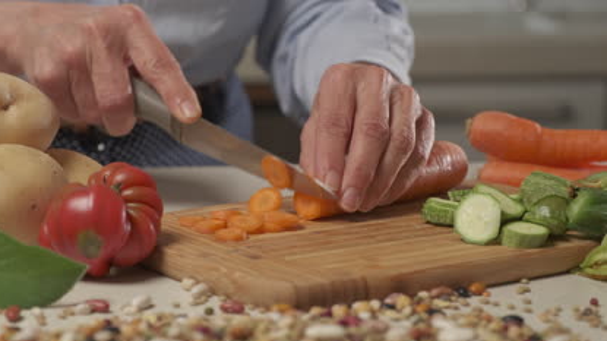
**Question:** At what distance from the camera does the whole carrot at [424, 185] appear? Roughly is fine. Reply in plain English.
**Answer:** I'd estimate 1.4 metres.

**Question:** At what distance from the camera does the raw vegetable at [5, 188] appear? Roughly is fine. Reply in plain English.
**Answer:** I'd estimate 1.2 metres.

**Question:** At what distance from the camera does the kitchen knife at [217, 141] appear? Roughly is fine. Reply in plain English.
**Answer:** I'd estimate 1.4 metres.

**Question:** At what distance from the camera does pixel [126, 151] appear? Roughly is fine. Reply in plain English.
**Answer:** I'd estimate 1.6 metres.

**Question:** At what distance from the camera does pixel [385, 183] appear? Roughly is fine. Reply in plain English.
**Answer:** I'd estimate 1.3 metres.

